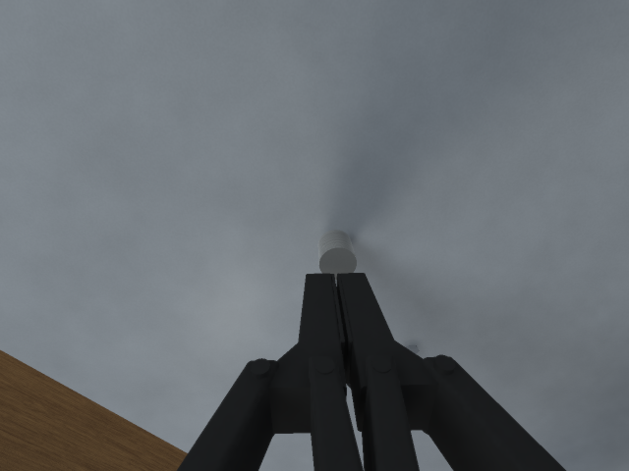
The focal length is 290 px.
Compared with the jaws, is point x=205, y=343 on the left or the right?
The answer is left.

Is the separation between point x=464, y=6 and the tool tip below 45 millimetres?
no

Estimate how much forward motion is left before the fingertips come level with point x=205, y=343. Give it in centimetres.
Roughly 3.1 centimetres.

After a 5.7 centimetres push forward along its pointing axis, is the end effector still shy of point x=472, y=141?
no

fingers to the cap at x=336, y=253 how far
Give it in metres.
0.016 metres from the fingertips.

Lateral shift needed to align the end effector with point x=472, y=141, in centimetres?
5.6 centimetres right to line up with point x=472, y=141.

